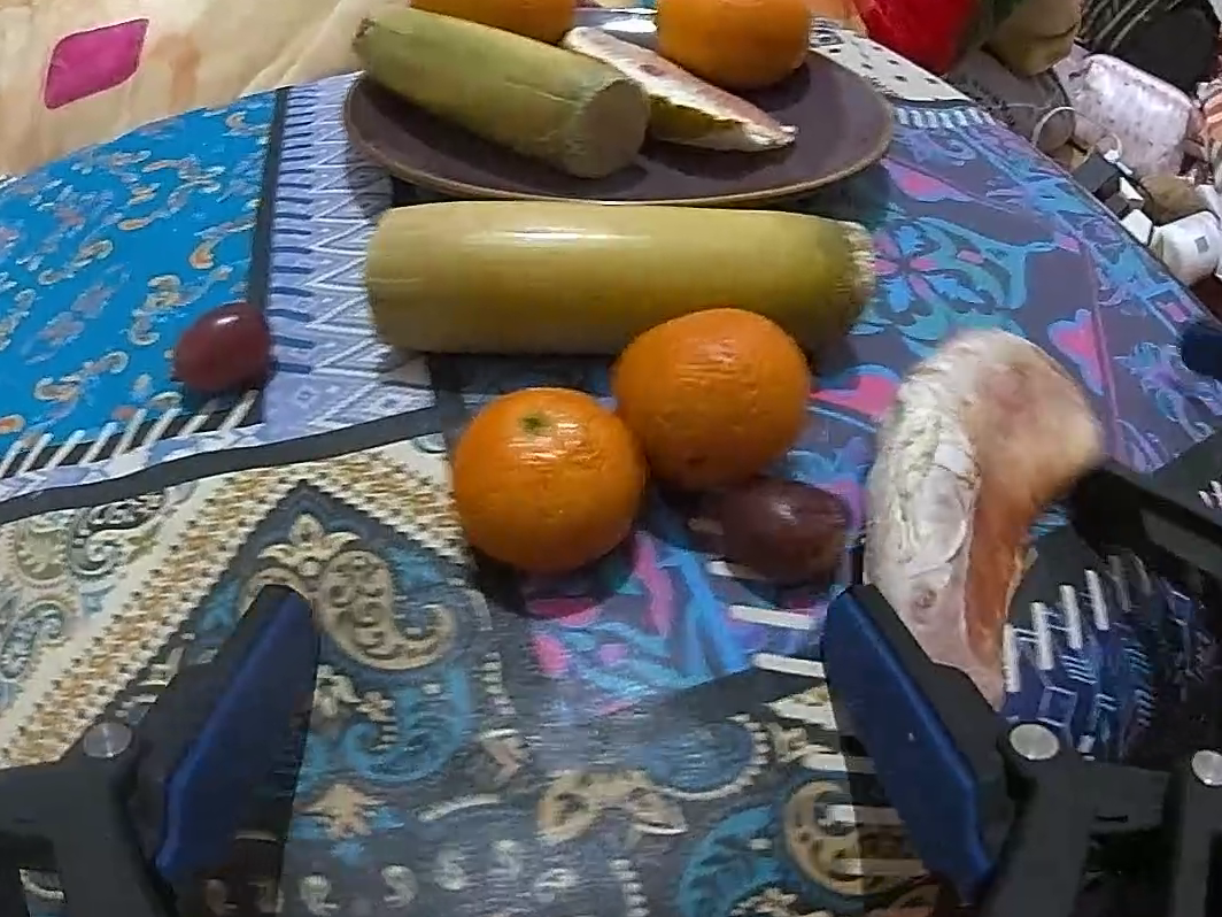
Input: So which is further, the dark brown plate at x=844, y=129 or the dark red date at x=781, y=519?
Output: dark brown plate
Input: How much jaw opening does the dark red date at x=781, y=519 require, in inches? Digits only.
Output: 0.7
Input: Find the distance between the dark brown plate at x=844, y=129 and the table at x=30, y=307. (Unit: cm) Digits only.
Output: 28.8
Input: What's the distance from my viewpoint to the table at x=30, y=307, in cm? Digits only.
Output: 18.3
